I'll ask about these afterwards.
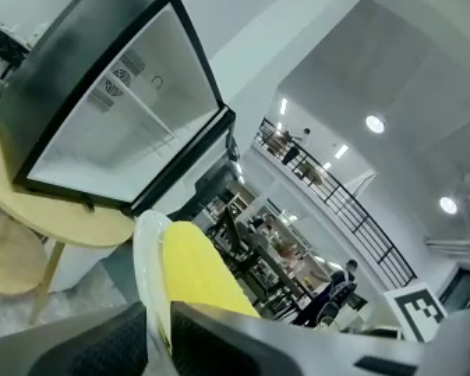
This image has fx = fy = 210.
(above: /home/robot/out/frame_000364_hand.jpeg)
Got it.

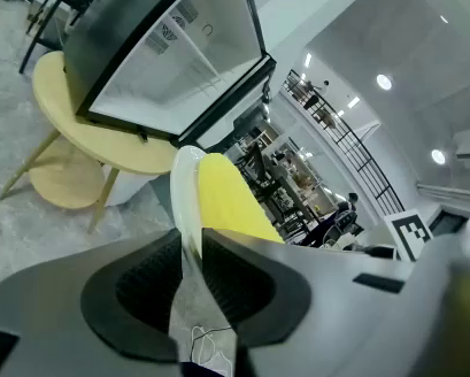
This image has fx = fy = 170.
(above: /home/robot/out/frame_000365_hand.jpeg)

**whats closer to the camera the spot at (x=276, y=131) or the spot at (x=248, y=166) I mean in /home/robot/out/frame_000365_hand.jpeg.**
spot at (x=248, y=166)

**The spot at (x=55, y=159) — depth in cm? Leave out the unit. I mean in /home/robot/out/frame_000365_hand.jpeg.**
49.6

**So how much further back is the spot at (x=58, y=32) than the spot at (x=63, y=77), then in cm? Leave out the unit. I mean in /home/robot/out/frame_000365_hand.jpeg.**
39.3

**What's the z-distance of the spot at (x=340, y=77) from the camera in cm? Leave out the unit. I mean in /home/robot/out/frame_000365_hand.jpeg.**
457.4

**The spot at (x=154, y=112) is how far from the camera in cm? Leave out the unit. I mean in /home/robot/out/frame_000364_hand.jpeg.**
67.6

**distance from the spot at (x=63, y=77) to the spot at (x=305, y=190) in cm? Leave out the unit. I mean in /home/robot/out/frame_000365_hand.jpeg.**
260.3

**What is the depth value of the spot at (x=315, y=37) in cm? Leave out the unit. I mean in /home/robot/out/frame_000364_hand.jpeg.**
103.2

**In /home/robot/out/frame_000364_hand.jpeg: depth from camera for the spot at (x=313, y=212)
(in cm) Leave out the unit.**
652.9

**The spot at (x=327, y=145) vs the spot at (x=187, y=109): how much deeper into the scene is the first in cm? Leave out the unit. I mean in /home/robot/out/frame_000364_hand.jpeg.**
570.8

